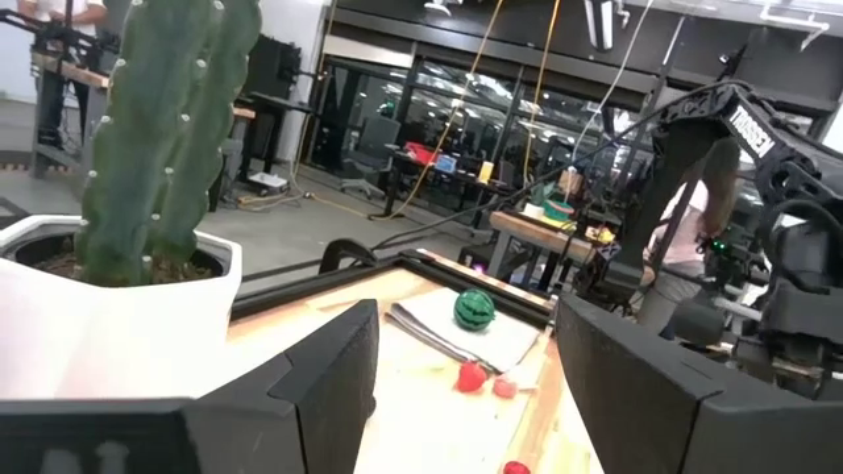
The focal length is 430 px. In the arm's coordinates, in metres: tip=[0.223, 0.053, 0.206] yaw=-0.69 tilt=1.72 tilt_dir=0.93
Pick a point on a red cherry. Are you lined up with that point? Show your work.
Red cherry: pixel (472, 374)
Where the gripper would land if lowered vertically: below the image
Gap right in the image ≈ 0.109 m
Gap up in the image ≈ 0.355 m
Image right, in the arm's axes = (cos(yaw), sin(yaw)) = (cos(-0.69), sin(-0.69)) = (0.771, -0.637)
Image up, in the arm's axes = (-sin(yaw), cos(yaw)) = (0.637, 0.771)
Move = gap right · image right + gap up · image up = 0.109 · (0.771, -0.637) + 0.355 · (0.637, 0.771) = (0.310, 0.204) m
Target = tip + move = (0.223, 0.053) + (0.310, 0.204) = (0.533, 0.257) m
Length of the move = √(0.310² + 0.204²) = 0.371 m
Lined up (within 0.02 m)? 0.371 ≥ 0.02, so no
